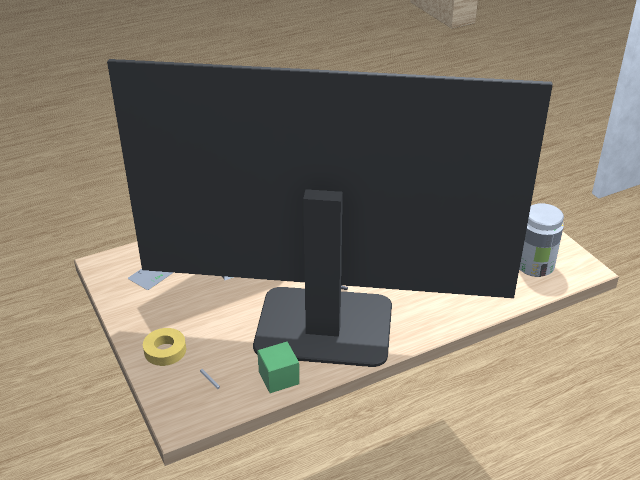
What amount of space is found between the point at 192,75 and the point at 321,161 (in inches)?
8.58

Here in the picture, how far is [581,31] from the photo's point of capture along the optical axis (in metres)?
4.490

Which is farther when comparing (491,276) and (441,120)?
(491,276)

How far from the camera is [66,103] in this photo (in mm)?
3874

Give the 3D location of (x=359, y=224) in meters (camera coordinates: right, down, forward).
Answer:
(0.060, -0.023, 1.283)

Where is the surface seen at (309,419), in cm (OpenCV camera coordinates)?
(-3.0, 50.6, 239.3)

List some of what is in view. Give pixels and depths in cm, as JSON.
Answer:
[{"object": "monitor", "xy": [330, 188], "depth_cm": 124.9}, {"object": "jar", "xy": [542, 240], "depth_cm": 147.1}]

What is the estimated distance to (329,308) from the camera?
135.8cm

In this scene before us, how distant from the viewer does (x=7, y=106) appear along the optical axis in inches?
151.69

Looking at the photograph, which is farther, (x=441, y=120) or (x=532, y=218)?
(x=532, y=218)

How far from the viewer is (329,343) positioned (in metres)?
1.380

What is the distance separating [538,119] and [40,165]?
2726 mm

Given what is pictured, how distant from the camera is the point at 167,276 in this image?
1530 millimetres

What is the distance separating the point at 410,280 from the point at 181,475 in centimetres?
117.9

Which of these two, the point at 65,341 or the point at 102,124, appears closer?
the point at 65,341

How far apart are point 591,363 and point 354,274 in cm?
147.5

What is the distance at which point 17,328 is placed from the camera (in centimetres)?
269.2

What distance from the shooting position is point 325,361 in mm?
1354
